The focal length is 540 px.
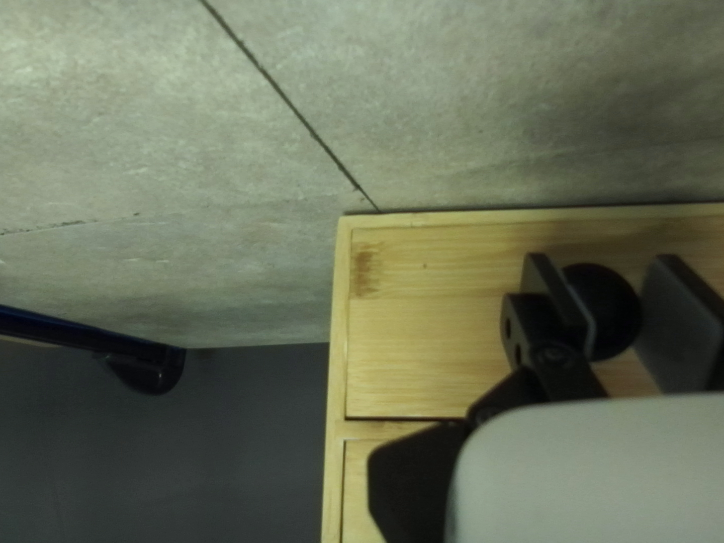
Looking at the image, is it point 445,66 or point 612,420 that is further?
point 445,66

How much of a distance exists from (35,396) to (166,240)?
525 mm

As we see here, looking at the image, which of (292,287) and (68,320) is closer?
(292,287)

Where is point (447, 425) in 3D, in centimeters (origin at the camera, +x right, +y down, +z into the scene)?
(1.7, 3.1, 10.8)

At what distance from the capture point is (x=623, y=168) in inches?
6.82

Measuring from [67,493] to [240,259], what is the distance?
49.0 centimetres

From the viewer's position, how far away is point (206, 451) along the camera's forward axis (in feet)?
1.84

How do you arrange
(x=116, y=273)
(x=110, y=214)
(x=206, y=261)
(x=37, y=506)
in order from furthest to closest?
(x=37, y=506), (x=116, y=273), (x=206, y=261), (x=110, y=214)

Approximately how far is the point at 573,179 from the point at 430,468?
123 mm

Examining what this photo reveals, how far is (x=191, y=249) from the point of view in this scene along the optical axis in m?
0.27

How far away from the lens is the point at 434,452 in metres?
0.10

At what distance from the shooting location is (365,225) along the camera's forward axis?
0.678ft

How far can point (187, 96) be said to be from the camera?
0.14 metres

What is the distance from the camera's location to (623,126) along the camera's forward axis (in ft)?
0.49

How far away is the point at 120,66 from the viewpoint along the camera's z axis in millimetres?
133

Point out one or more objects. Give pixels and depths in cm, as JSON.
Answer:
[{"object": "round black knob", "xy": [608, 302], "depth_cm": 15.5}]

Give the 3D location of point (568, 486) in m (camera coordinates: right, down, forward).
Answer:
(0.027, 0.028, 0.068)

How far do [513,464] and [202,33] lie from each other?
107 mm
